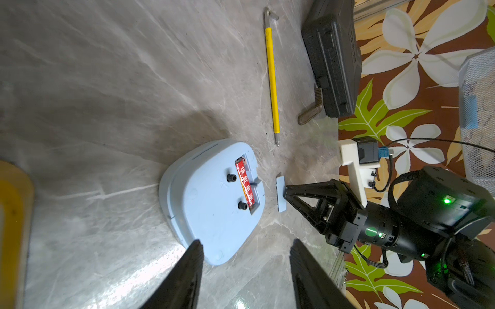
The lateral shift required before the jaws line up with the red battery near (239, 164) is 0.006 meters left.
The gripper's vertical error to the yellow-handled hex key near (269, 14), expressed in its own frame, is 0.141 meters up.
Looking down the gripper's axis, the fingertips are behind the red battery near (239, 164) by 0.077 meters.
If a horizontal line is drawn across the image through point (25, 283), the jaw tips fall above it.
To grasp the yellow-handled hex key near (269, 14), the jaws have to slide right.
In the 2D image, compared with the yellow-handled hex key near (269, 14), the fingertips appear lower.
